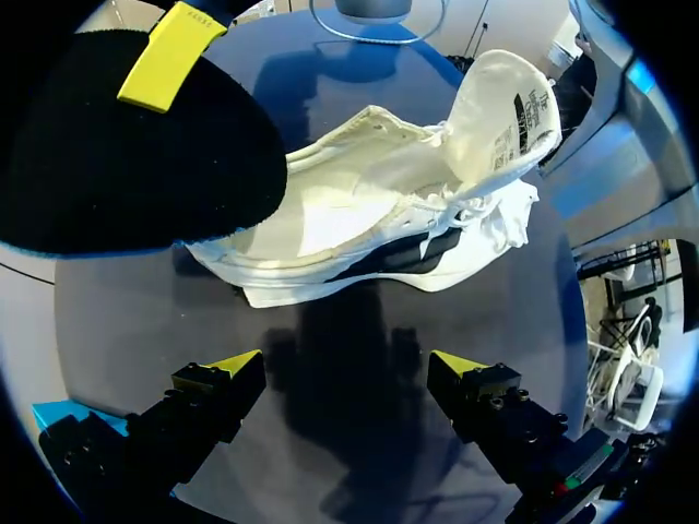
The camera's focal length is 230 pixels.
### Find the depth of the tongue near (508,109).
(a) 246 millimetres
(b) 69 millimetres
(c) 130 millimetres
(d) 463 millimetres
(b) 69 millimetres

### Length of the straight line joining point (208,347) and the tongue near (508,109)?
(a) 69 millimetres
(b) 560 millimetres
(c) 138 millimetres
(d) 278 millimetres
(d) 278 millimetres

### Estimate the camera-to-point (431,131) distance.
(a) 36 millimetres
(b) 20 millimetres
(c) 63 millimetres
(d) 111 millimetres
(d) 111 millimetres

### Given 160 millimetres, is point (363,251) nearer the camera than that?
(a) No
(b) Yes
(b) Yes

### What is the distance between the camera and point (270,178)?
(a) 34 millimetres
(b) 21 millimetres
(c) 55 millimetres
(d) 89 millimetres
(d) 89 millimetres

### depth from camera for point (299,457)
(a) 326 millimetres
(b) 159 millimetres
(b) 159 millimetres

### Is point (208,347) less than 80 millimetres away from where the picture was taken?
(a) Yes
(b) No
(b) No

